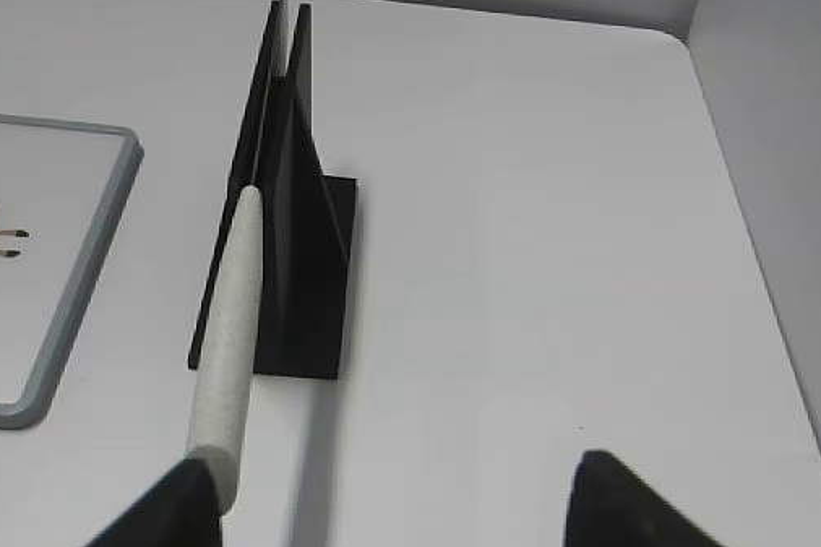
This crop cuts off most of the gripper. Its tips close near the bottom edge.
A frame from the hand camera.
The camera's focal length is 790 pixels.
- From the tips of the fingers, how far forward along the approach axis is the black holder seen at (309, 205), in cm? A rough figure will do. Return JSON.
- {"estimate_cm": 31}
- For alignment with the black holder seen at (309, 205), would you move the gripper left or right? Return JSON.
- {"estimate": "left"}
